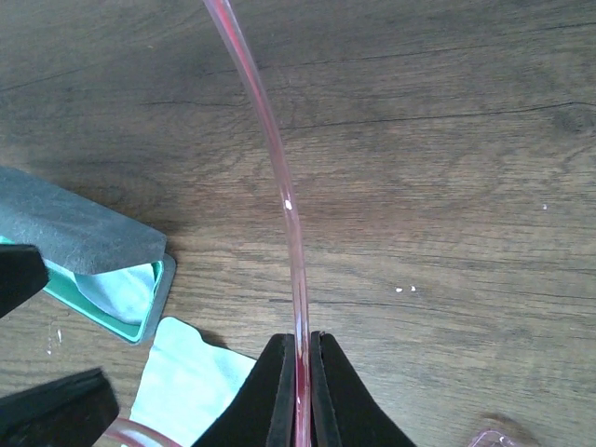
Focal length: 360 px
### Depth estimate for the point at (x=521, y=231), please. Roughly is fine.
20 centimetres.

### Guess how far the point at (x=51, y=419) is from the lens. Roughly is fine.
7 centimetres.

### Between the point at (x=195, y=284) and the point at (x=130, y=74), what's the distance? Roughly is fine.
17 centimetres.

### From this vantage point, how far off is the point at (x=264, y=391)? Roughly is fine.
6 centimetres.

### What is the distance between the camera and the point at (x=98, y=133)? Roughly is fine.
29 centimetres.

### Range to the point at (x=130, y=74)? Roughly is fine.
28 centimetres.

